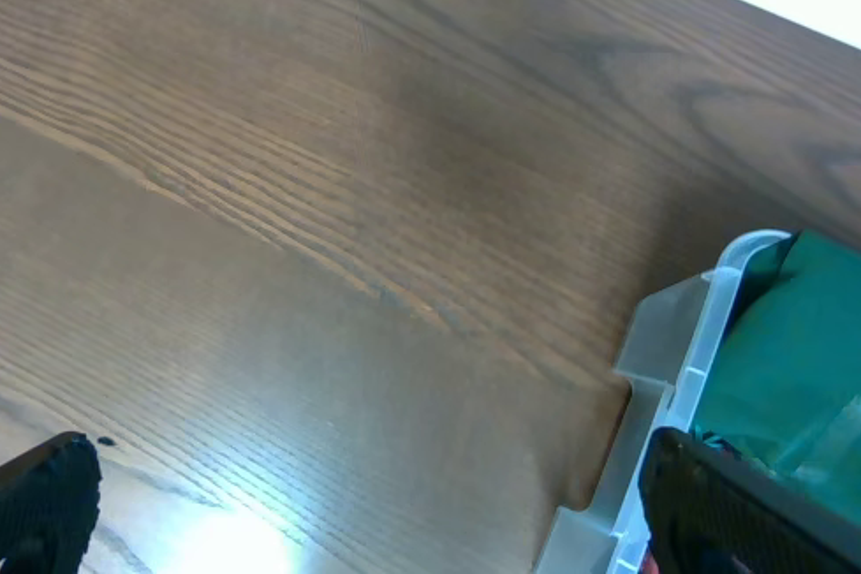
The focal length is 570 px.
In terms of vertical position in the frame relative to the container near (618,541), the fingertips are further up.
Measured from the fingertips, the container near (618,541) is 24.9 cm away.
